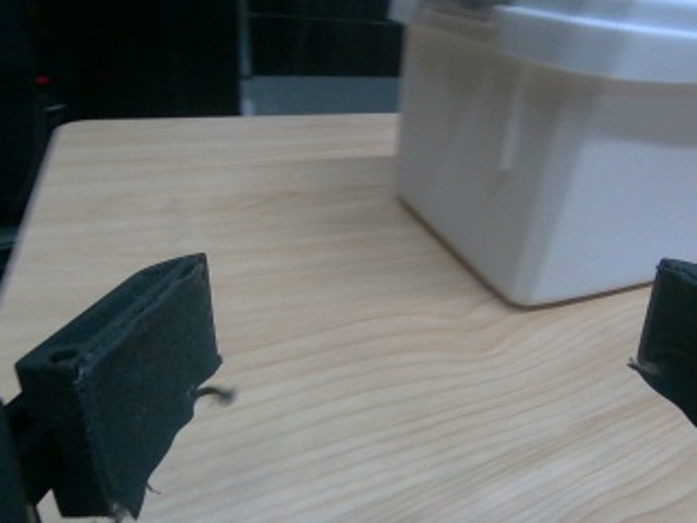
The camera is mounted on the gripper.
Q1. Judging by depth only, is the white lidded box near (619, 140) nearer to the viewer than the surface at (242, 46)?
A. No B. Yes
A1. B

Q2. From where this photo was taken, how far away is the surface at (208, 68)?
A. 1573 millimeters B. 3057 millimeters
A2. A

Q3. The surface at (430, 205) farther than the surface at (488, 343) by?
A. 82 millimeters B. 237 millimeters C. 140 millimeters D. 48 millimeters
A3. A

Q4. Please report the distance between the lens and the surface at (512, 125).
A. 378 millimeters B. 115 millimeters C. 209 millimeters
A4. C

Q5. Give the depth of the surface at (410, 138) relative to the camera.
A. 309 millimeters B. 107 millimeters C. 153 millimeters D. 217 millimeters
A5. A

